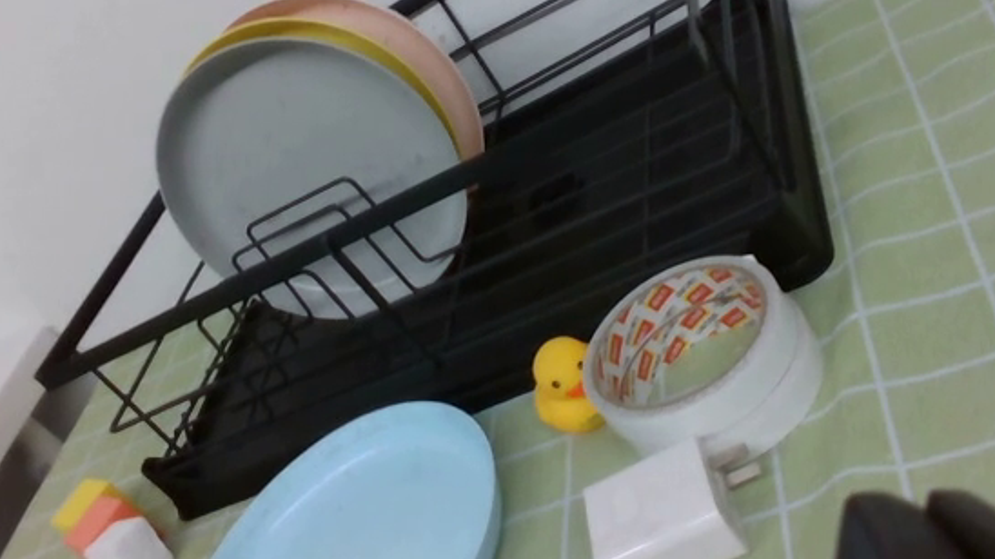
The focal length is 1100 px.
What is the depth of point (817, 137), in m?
0.592
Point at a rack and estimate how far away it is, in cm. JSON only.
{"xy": [649, 149], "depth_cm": 62.2}
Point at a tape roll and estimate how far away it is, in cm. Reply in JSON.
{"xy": [705, 354], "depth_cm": 51.1}
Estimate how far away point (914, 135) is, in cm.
54.8
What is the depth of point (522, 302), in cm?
58.5
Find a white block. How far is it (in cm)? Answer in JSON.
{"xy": [660, 518], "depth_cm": 41.4}
